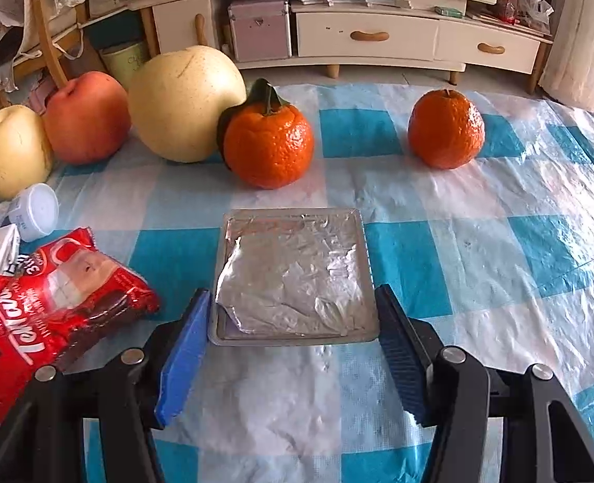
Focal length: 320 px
What's the distance from my viewpoint to the flat foil tray at (293, 273)?
1) 236 millimeters
2) 123 millimeters
2
what's the gap in depth from the apple at (87, 116) to the spot at (232, 29)
1) 166 millimeters
2) 77 millimeters
3) 762 millimeters
4) 356 millimeters
3
Can you tell if the small tipped bottle at (33, 209) is closer to the camera than the red coffee-mix wrapper at (48, 304)?
1) Yes
2) No
2
Is the spot at (288, 71) more than 530 millimeters from where the picture was taken?
1) No
2) Yes
2
The spot at (326, 288) and the spot at (40, 75): which is further from the camera?
1) the spot at (326, 288)
2) the spot at (40, 75)
2
the spot at (362, 99) or the spot at (371, 326) nearer to camera
1) the spot at (362, 99)
2) the spot at (371, 326)
2
Say whether the spot at (196, 415) is located less than 270 millimeters from the camera that shot this.
1) No
2) Yes
2
